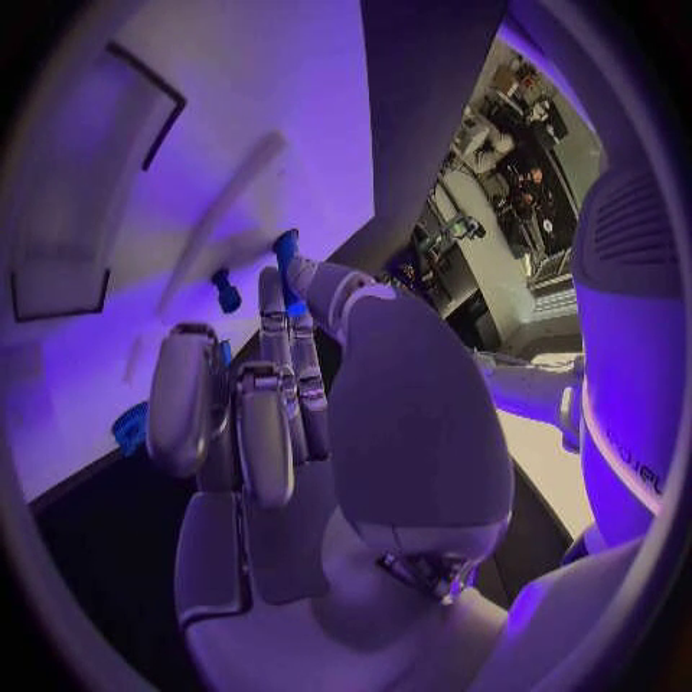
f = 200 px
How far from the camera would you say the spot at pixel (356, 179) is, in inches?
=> 5 in
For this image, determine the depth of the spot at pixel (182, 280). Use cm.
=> 8 cm
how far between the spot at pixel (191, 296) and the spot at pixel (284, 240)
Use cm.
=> 7 cm
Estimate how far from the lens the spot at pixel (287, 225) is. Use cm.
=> 12 cm
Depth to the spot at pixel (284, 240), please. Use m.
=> 0.12 m
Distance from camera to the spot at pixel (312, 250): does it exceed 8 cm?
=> yes
